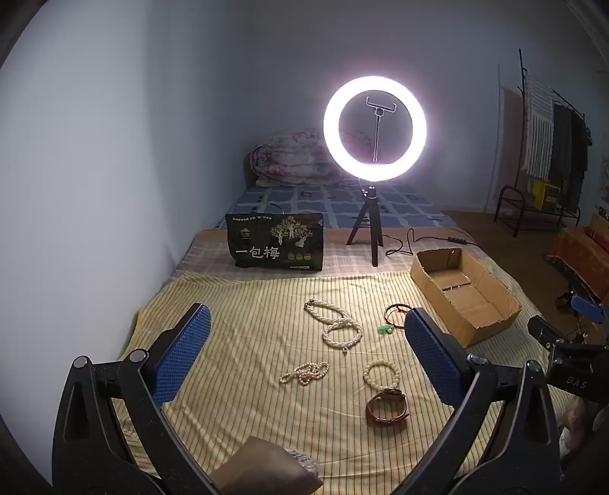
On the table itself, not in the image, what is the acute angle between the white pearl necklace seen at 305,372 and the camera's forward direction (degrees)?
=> 65 degrees
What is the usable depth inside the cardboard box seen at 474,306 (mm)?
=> 57 mm
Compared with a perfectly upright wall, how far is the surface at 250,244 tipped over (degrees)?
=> 12 degrees
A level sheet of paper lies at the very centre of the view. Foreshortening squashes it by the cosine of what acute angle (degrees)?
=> 59 degrees
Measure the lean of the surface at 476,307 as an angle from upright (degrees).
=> 85 degrees
